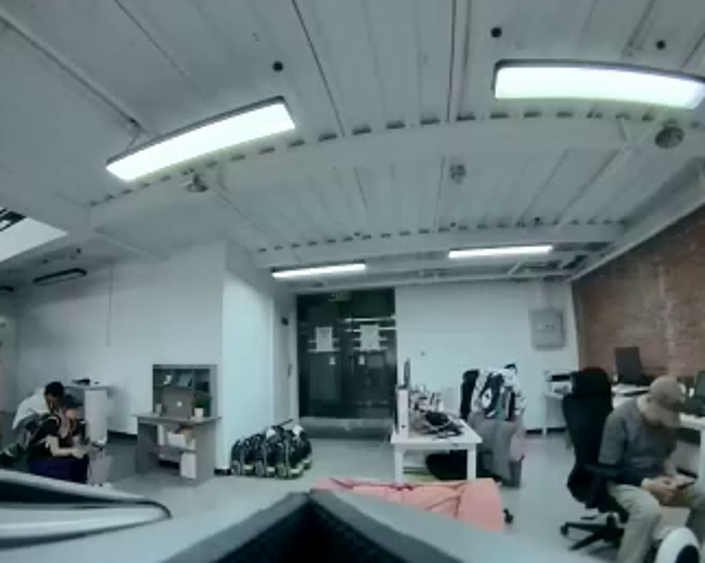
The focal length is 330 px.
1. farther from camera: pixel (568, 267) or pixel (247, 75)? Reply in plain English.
Pixel (568, 267), I'd say.
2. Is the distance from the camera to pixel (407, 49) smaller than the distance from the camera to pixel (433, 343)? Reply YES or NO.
YES
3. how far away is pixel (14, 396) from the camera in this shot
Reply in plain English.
It's roughly 3.72 meters from the lens.
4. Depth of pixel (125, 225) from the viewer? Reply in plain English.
Roughly 3.16 meters from the viewpoint.
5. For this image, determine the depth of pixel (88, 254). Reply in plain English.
Its depth is about 3.76 meters.
